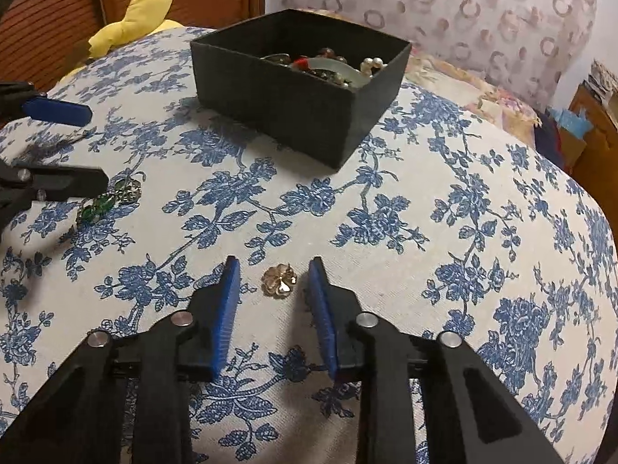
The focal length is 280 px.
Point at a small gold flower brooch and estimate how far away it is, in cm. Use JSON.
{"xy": [279, 279], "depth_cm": 12.8}
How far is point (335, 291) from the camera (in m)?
0.093
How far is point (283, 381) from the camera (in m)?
0.099
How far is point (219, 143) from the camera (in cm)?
18.9
